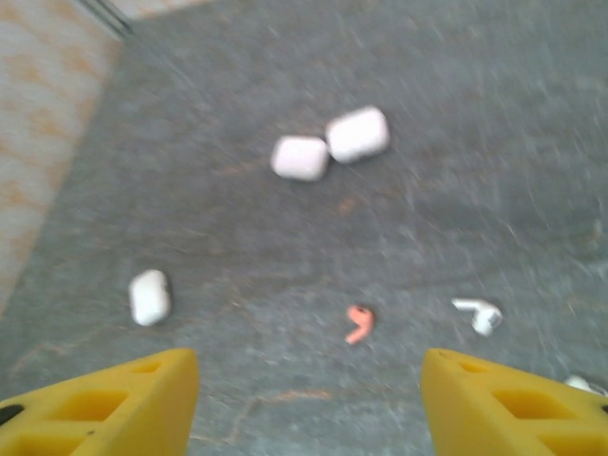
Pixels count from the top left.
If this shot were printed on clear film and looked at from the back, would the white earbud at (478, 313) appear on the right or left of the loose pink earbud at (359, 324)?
left
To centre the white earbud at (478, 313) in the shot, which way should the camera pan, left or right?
right
